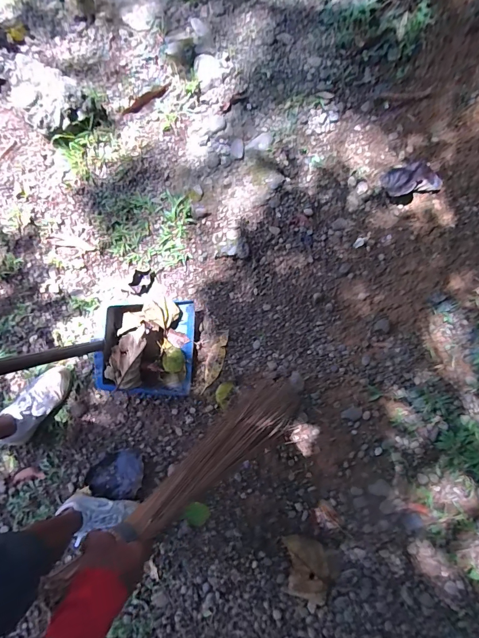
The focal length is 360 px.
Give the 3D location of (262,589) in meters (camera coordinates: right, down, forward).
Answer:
(0.058, 0.690, 0.918)

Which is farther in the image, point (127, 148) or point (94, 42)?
point (94, 42)

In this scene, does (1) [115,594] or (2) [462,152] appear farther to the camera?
(2) [462,152]

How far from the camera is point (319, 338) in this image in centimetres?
107.4

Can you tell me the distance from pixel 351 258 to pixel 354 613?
93.1 centimetres

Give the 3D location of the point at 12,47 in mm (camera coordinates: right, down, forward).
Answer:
(-904, -1082, 1436)

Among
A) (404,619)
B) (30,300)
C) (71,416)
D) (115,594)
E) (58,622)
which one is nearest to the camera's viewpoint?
(58,622)

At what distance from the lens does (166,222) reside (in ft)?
3.88

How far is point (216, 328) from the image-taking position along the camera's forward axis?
110.7 cm

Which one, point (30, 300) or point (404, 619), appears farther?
point (30, 300)

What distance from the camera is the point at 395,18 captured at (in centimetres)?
126.8

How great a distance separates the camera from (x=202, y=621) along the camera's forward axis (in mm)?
926

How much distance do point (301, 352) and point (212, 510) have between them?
499mm

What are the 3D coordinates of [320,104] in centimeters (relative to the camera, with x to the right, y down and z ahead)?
(27.9, -73.9, 123.8)

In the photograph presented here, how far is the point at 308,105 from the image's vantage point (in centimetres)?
123.1

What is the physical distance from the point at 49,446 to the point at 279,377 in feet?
2.33

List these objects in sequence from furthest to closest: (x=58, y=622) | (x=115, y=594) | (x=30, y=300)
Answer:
1. (x=30, y=300)
2. (x=115, y=594)
3. (x=58, y=622)

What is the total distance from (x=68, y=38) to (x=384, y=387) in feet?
5.87

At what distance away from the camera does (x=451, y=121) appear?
114.2 cm

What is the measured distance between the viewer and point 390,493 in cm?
93.0

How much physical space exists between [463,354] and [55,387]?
1161mm

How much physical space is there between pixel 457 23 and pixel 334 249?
871 mm

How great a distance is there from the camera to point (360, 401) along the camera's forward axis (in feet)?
3.31
